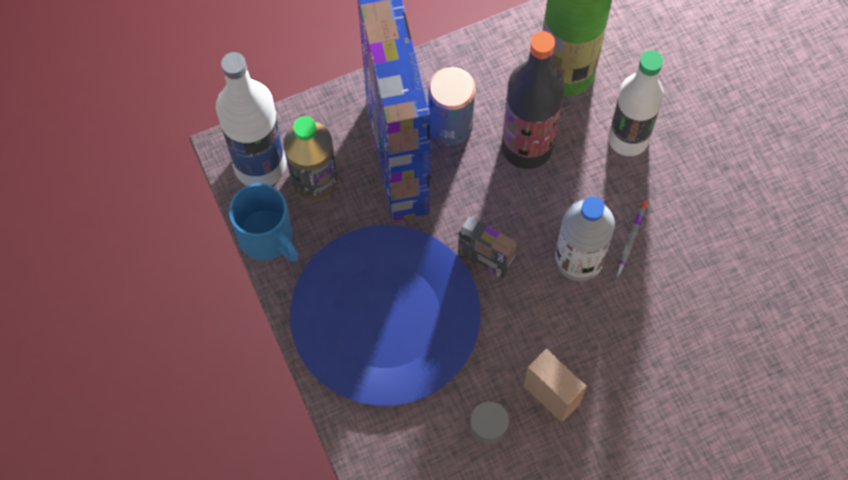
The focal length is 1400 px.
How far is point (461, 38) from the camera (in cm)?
212.3
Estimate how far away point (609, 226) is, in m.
1.857
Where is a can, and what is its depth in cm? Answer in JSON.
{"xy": [451, 106], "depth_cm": 194.4}
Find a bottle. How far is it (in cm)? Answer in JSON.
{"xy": [310, 158], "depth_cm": 191.1}
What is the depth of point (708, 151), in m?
2.051
